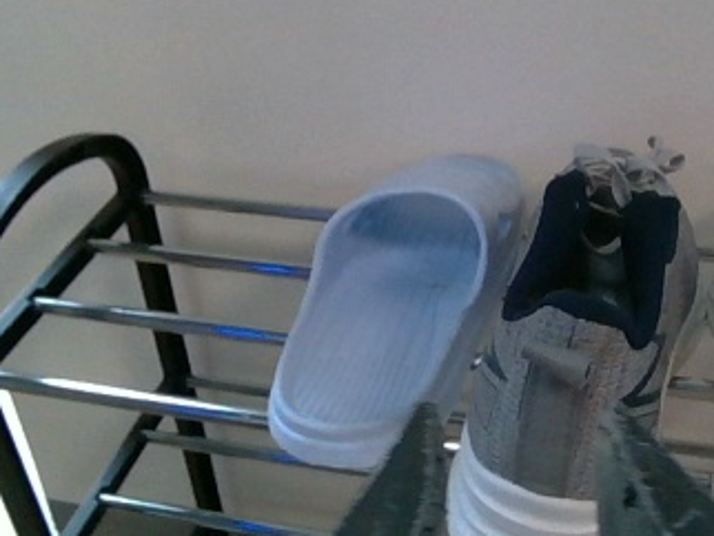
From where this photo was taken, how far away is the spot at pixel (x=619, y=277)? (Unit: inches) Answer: Approx. 14.2 in
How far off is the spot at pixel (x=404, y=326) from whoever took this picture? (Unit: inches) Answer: Approx. 16.9 in
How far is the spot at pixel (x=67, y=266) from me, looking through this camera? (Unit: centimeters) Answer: Approx. 52.5 cm
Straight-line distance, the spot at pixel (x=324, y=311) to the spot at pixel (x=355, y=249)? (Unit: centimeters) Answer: Approx. 5.3 cm
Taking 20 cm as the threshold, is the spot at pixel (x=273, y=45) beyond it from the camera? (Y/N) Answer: Y
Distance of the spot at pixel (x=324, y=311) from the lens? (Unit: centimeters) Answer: Approx. 44.1 cm
